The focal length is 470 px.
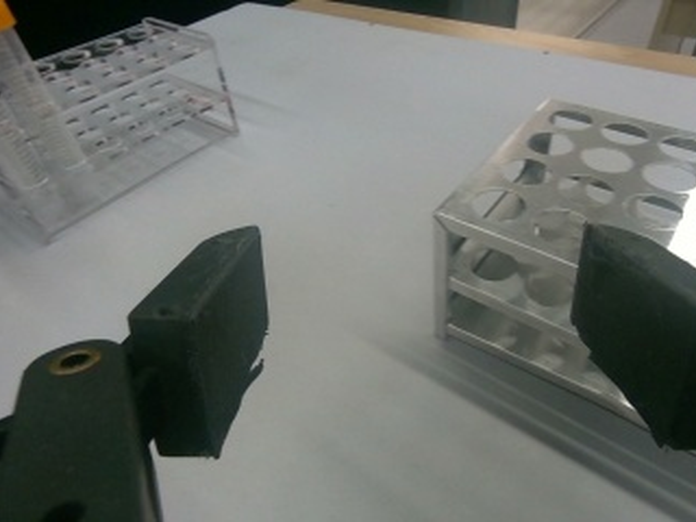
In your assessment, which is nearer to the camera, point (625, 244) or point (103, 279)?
point (625, 244)

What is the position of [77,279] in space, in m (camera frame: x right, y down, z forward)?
(-0.149, 0.010, 0.275)

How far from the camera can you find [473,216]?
0.163 meters

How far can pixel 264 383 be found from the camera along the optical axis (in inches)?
8.27

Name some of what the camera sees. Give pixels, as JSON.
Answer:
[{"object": "clear rack", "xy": [131, 90]}]

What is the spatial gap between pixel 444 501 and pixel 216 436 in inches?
4.66

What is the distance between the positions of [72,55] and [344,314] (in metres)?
0.266

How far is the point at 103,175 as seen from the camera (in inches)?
13.39

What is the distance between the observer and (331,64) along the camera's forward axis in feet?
1.493

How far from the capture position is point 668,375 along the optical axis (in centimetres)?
7.2

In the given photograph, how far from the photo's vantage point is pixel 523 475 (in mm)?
167

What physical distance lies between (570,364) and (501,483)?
0.051m

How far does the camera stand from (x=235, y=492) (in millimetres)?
178

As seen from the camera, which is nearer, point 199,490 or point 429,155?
point 199,490

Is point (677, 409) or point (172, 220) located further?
point (172, 220)

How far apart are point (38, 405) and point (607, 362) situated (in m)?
0.093

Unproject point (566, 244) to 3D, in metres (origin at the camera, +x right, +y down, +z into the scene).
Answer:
(0.070, -0.005, 0.146)

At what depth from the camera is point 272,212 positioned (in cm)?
29.8
